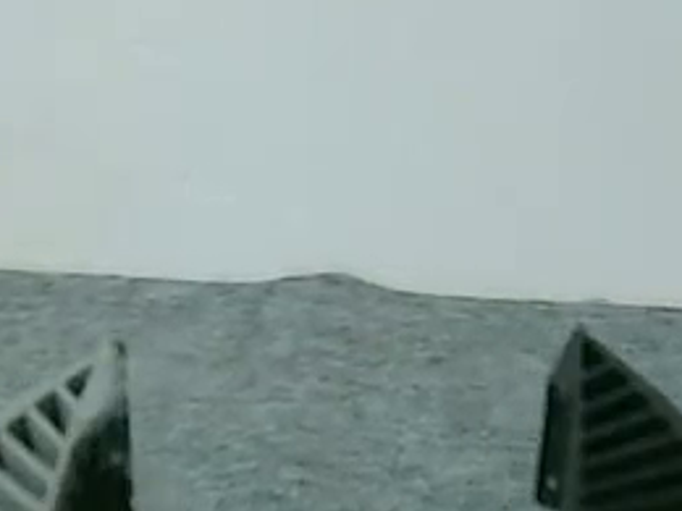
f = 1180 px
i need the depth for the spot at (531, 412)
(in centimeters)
Close to 40.8 cm.
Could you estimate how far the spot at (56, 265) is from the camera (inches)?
About 19.8 in.
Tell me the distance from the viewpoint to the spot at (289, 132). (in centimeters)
Approximately 45.9 cm.
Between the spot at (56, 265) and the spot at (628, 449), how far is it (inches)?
Close to 16.4 in.
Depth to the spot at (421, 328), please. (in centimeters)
Somewhere near 45.7 cm.
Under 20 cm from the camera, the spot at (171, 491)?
No
